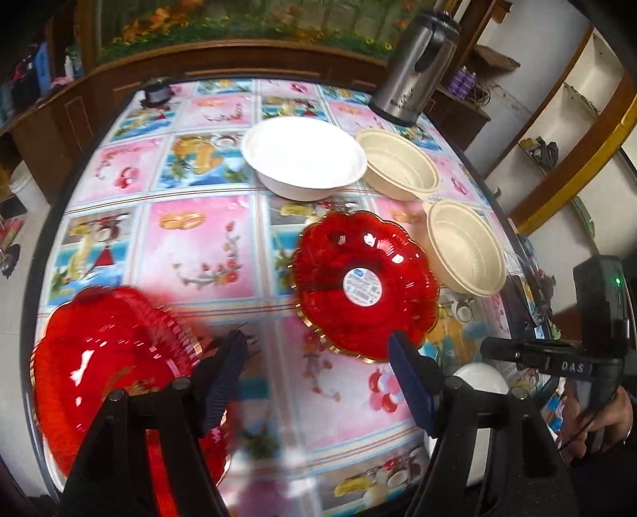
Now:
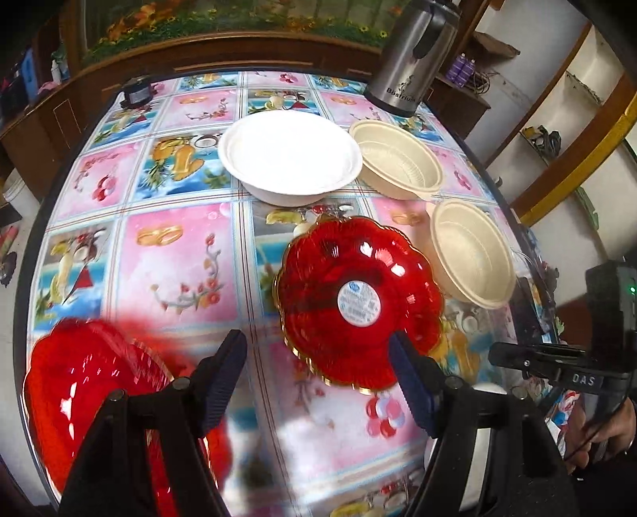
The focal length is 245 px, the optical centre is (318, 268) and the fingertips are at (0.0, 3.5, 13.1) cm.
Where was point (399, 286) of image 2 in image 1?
[399, 273]
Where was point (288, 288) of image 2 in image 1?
[300, 271]
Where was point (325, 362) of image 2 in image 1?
[332, 336]
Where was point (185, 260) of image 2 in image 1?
[206, 243]
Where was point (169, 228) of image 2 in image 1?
[191, 215]
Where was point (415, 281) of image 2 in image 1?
[413, 270]
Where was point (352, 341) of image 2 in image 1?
[357, 319]
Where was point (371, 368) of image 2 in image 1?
[374, 343]
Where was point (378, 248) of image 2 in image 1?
[379, 239]
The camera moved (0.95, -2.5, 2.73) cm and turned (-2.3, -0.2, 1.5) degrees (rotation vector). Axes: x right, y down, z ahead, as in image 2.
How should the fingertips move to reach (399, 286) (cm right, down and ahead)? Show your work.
Match in image 1: (399, 273)
Lens distortion: small
With the camera's turn undone = (399, 273) rotated by (2.3, 0.2, -1.5) degrees = (400, 261)
Disparity in y = 261 − 286 = -25 px
Pixels from centre = 261 − 268 = -7 px
Depth = (focal length × move down − pixels from centre × move ahead) / disparity = (245 × (-2.5) − (-7) × 2.73) / (-25) = (-612.5 − (-19.11)) / (-25) = -593.39 / (-25) = 23.7 cm
Right of the camera ≈ 8.2 cm
Down from the camera ≈ 1.8 cm
From the fingertips = (right, down, depth) − fingertips = (8.2, 1.8, 23.7) − (0.0, 3.5, 13.1) = (8.2, -1.7, 10.6) cm
Is that point where the fingertips would close? no
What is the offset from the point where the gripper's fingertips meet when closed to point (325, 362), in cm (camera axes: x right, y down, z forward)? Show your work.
Match in image 1: (332, 336)
Lens distortion: too large to triangulate
Estimated depth ≈ 18.3 cm
Right of the camera ≈ 0.5 cm
Down from the camera ≈ 7.5 cm
From the fingertips = (right, down, depth) − fingertips = (0.5, 7.5, 18.3) − (0.0, 3.5, 13.1) = (0.5, 4.0, 5.2) cm
Is that point where the fingertips would close? no
